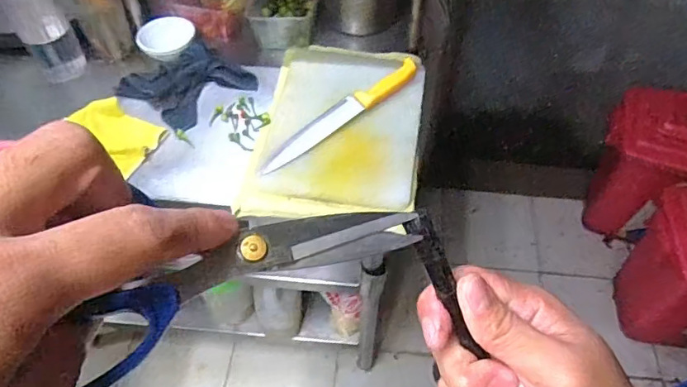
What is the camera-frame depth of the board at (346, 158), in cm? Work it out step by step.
Edge pixels: (238, 186), (417, 185)
Real size parallel to the image plane ~ 27.9 cm
Size in pixels = sqrt((417 - 238)**2 + (186 - 185)**2) = 179 px
Focal length ~ 510 px
Depth = focal length * real size / size in pixels = 510 * 27.9 / 179 = 79.5 cm
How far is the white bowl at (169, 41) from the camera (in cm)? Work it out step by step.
Edge pixels: (135, 36), (194, 36)
Real size parallel to the image plane ~ 10.4 cm
Size in pixels = 194 - 135 = 59 px
Depth = focal length * real size / size in pixels = 510 * 10.4 / 59 = 89.9 cm
